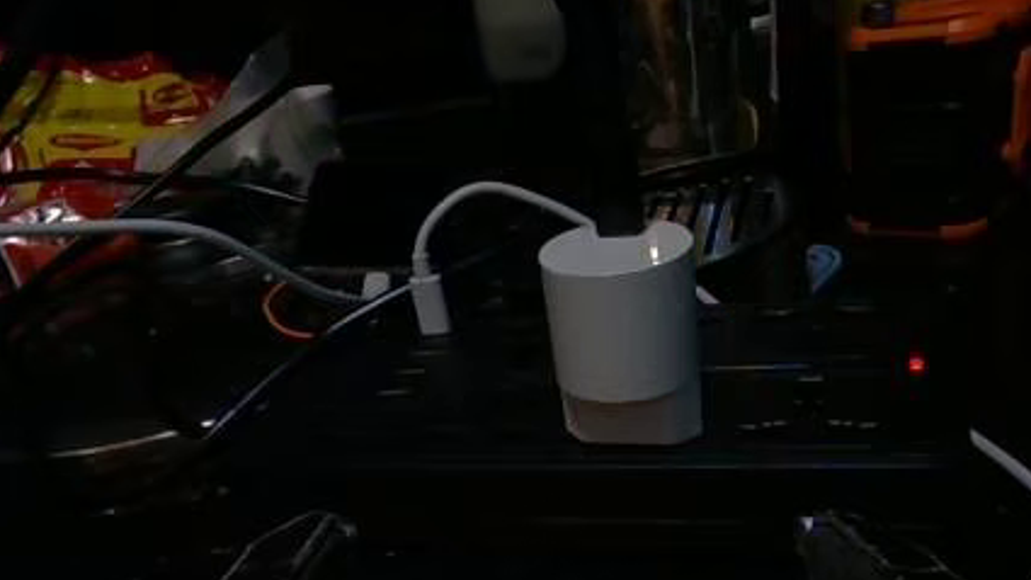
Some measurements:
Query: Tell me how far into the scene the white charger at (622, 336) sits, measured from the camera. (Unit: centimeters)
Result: 21.6
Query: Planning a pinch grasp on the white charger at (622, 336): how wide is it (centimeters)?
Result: 3.4
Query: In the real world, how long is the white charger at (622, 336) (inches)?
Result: 1.9
